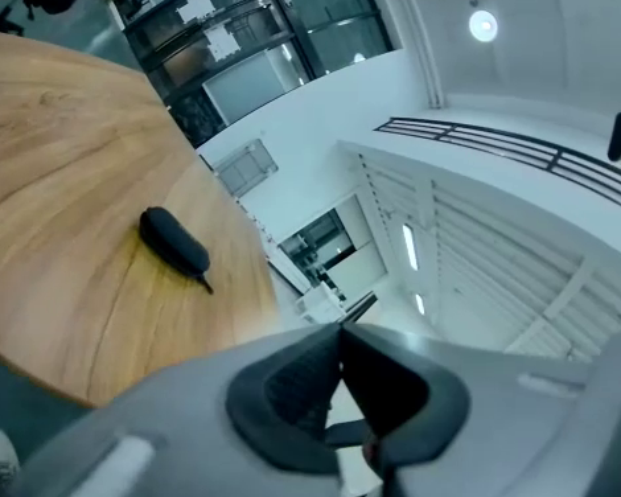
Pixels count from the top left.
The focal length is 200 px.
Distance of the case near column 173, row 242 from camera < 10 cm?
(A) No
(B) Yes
(A)
